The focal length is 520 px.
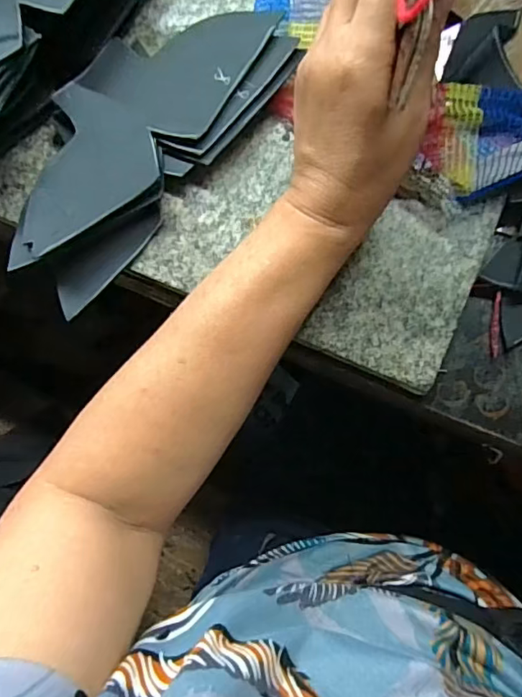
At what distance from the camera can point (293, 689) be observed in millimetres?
240

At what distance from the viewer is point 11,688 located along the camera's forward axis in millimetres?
177

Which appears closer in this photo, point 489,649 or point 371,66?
point 371,66

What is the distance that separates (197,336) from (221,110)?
14.3 centimetres

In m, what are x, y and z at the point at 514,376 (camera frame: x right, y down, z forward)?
(0.157, 0.018, 0.322)

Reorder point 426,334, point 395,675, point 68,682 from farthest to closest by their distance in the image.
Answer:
point 426,334, point 395,675, point 68,682

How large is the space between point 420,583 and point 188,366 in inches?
9.82

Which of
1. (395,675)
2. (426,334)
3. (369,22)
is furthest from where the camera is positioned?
(426,334)

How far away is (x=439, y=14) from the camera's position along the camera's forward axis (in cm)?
24.2

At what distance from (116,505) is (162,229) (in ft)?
0.559

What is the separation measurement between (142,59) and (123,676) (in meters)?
0.339

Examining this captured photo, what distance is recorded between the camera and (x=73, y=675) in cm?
19.8

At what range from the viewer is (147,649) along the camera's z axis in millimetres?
239

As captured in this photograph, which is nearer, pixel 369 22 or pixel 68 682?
pixel 68 682

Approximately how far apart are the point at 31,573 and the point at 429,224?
28.6 centimetres

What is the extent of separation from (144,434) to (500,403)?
0.707ft

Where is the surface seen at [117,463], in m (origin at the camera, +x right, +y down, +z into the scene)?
(-0.075, 0.060, 0.267)

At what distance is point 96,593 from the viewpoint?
230mm

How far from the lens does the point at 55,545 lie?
234 mm

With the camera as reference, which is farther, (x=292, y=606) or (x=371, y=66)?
(x=292, y=606)

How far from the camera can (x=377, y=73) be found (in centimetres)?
23.0

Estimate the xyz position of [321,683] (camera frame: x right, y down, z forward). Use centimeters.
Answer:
(2.9, 16.5, 25.0)

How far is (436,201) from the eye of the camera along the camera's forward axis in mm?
322
